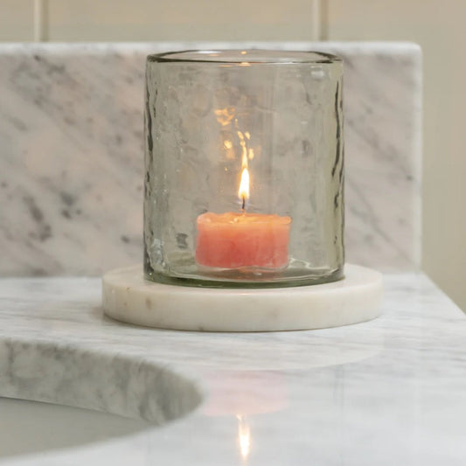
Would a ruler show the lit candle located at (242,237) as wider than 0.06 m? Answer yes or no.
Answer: no
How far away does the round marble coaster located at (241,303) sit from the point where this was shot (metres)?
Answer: 0.56 m
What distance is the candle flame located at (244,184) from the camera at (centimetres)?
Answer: 61 cm
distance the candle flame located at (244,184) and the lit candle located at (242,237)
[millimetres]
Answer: 28 mm
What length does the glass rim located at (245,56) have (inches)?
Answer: 4 in
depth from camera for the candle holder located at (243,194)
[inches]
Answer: 24 in
